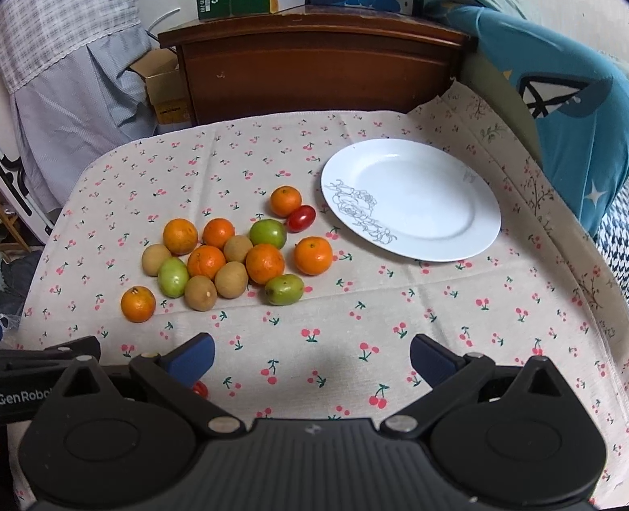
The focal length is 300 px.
Question: What distance is there between the white plate located at <434, 196> and the point at <274, 106>, in mm? No need to be exact.
Answer: approximately 305 mm

Question: Give me the direct distance from the dark wooden headboard located at <316, 63> to the point at <248, 111>. Give it in mm. No need to be exact.
Answer: approximately 143 mm

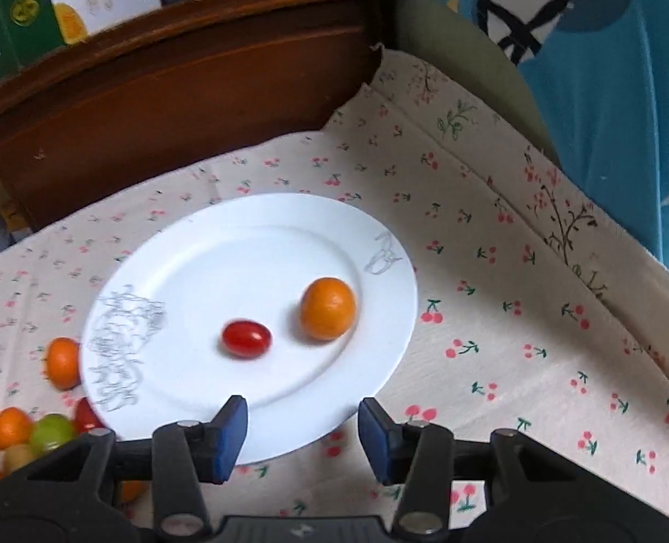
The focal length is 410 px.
Question: What distance is there between the cherry tomato located at <245, 338> and the white plate located at <208, 248>, in mm? No need to be exact.
Answer: approximately 102 mm

Question: Give me the direct distance from the small orange located at <328, 307> to the point at <552, 165>. Give it in mm. No need to be exact.
Answer: approximately 135 mm

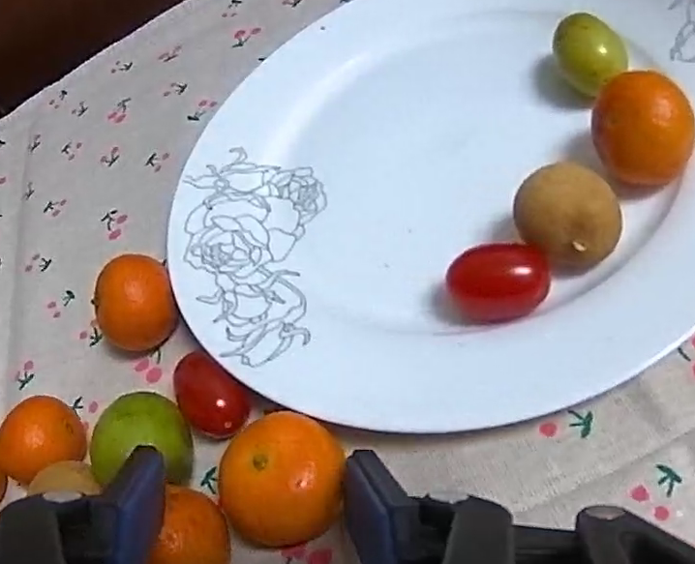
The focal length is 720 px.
Question: What distance is there between the green fruit located at <590, 52> and the orange located at <281, 478>, in mm? No need to be exact.
Answer: approximately 154 mm

Question: Give me the direct distance from the white plate located at <358, 110> to the red tomato located at <498, 282>. Give it in mm. No need to be exact.
Answer: approximately 110 mm

